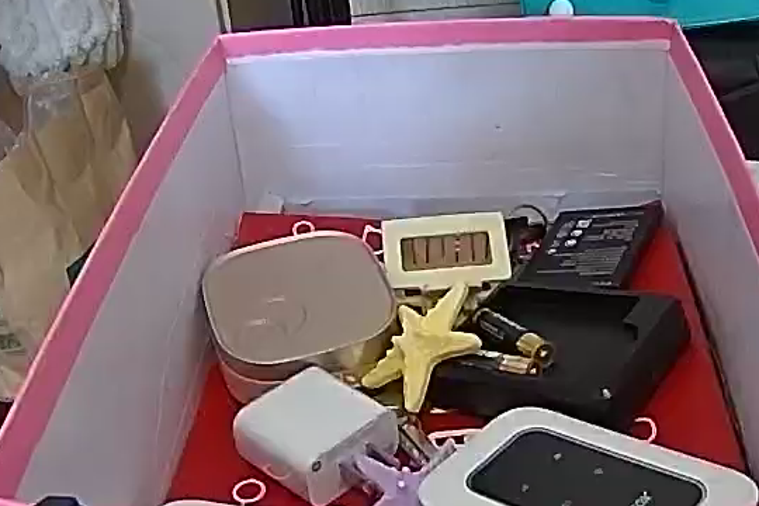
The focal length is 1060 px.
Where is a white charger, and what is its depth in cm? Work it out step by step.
Pixel: (315, 435)
Endpoints: (283, 484), (349, 386)
Size in the image = √((349 − 283)² + (484 − 386)²) = 118 px
Physical size ≈ 4.4 cm
Depth = focal length × physical size / size in the image = 1060 × 4.4 / 118 = 39.5 cm
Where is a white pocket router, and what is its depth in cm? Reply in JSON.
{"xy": [584, 479], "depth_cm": 32.1}
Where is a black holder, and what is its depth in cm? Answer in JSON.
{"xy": [592, 346], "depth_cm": 38.1}
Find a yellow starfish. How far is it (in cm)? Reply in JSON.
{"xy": [427, 346], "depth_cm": 39.3}
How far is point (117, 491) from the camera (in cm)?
32.5
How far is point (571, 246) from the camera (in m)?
0.463
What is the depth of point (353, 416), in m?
0.371
